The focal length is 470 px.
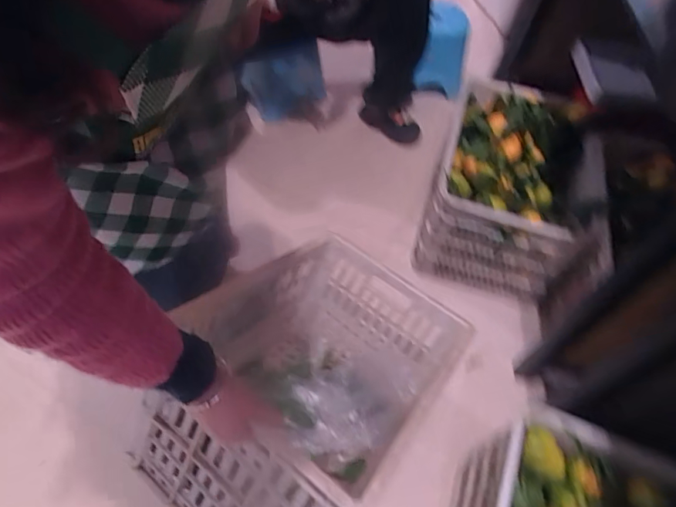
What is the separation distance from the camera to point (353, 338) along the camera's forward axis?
107.5 centimetres

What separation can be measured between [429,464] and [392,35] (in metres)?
1.166

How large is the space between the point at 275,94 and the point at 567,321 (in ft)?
3.530

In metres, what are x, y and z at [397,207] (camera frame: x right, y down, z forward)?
(0.176, -0.139, 1.447)

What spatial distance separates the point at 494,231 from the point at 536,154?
279 mm

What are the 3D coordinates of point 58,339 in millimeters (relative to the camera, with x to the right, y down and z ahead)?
(-216, 67, 342)

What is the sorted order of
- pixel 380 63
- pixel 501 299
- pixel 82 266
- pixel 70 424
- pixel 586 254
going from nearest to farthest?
pixel 82 266, pixel 70 424, pixel 586 254, pixel 501 299, pixel 380 63

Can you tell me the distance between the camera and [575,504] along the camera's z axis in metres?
0.771

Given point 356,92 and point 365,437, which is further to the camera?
point 356,92

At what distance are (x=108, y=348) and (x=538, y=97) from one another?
123.0 centimetres

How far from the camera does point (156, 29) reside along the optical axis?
0.241m

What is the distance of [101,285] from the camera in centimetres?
35.6

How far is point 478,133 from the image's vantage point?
126.1cm

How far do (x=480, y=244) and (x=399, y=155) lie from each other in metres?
0.549

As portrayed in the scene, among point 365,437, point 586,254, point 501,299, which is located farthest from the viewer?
point 501,299

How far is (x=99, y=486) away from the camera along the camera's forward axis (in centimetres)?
90.4

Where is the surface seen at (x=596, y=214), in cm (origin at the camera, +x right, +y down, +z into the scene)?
(56.7, -8.8, 109.3)

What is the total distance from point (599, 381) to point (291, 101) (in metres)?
1.157

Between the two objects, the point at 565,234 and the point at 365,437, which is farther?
the point at 565,234

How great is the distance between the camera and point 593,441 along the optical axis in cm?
78.1

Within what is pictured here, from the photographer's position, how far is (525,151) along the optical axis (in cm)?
124.9

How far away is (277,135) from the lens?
1.545 m

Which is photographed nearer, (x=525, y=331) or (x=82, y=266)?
(x=82, y=266)
